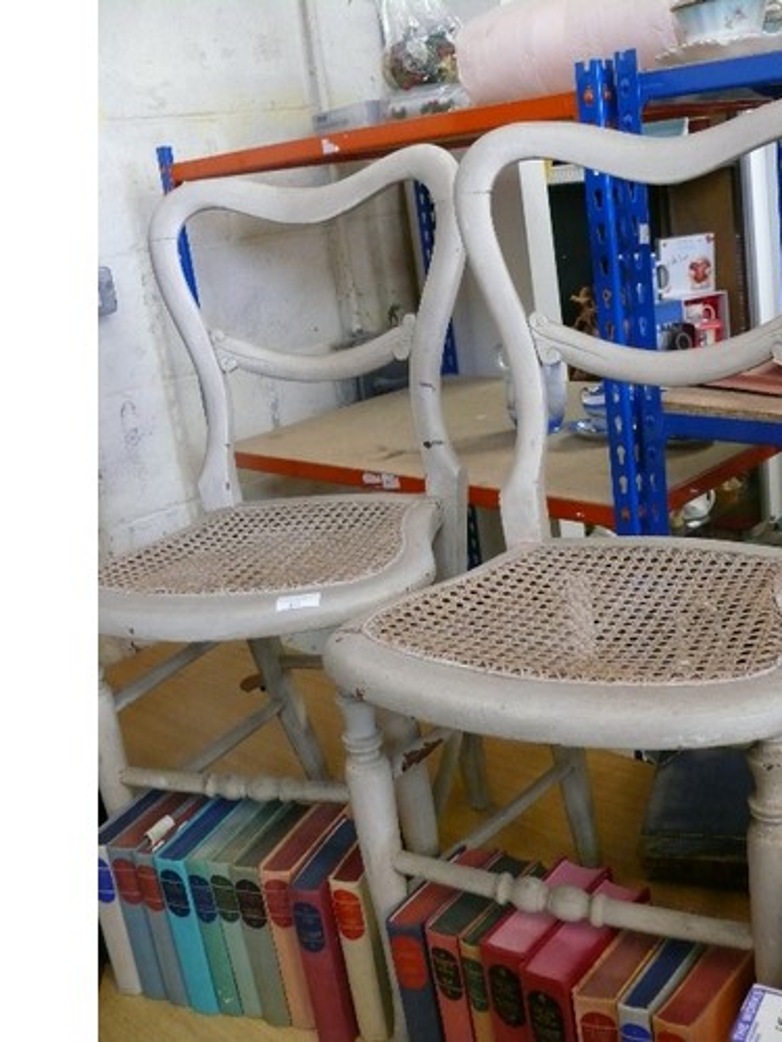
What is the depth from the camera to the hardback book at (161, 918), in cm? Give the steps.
Edges: (182, 795), (166, 1000)
True size across the line of sight: about 24.1 cm
Size in the image = sqrt((182 - 166)^2 + (1000 - 795)^2) = 206 px
Focal length: about 1090 px
Depth = focal length * true size / size in the image = 1090 * 24.1 / 206 = 127.5 cm
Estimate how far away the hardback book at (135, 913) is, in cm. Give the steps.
Edges: (149, 792), (128, 992)
True size across the line of sight: about 23.8 cm
Size in the image = sqrt((149 - 128)^2 + (992 - 792)^2) = 201 px
Depth = focal length * true size / size in the image = 1090 * 23.8 / 201 = 129.1 cm
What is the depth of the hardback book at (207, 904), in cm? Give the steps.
Edges: (240, 802), (236, 1015)
True size across the line of sight: about 24.6 cm
Size in the image = sqrt((240 - 236)^2 + (1015 - 802)^2) = 213 px
Depth = focal length * true size / size in the image = 1090 * 24.6 / 213 = 125.9 cm
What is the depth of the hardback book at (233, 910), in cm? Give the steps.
Edges: (263, 804), (246, 1016)
True size across the line of sight: about 24.5 cm
Size in the image = sqrt((263 - 246)^2 + (1016 - 804)^2) = 213 px
Depth = focal length * true size / size in the image = 1090 * 24.5 / 213 = 125.4 cm
